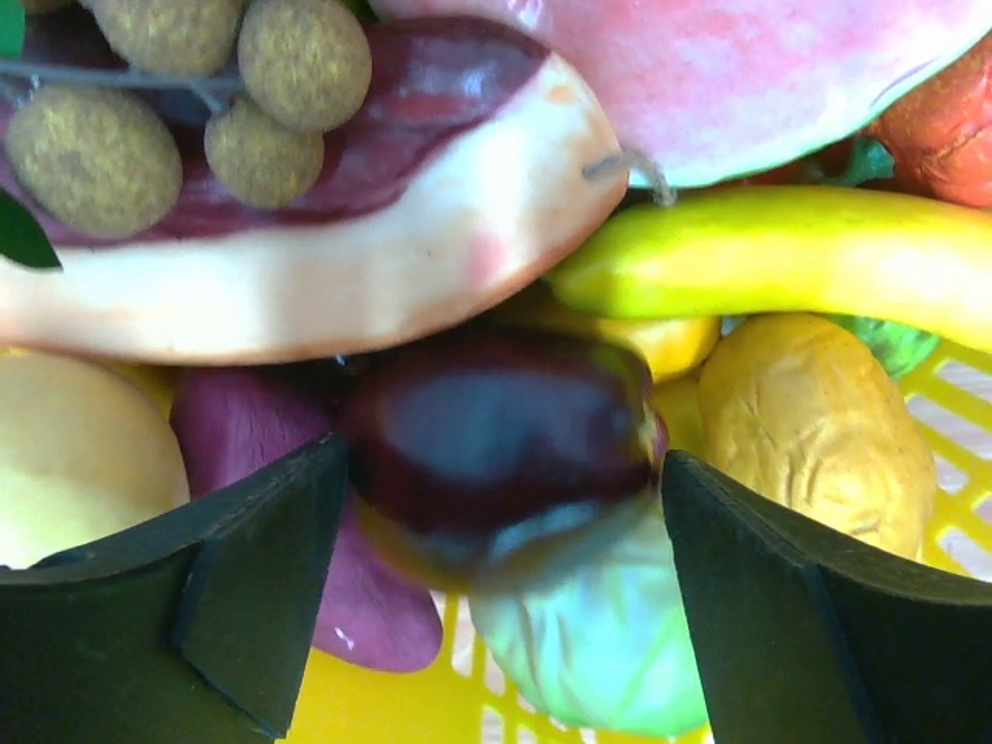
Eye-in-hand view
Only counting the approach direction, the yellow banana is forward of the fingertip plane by 4.6 centimetres.
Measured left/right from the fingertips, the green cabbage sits 3.0 centimetres to the right.
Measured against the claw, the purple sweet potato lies left.
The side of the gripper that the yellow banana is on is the right.
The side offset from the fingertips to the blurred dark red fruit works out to 0.1 centimetres to the left.
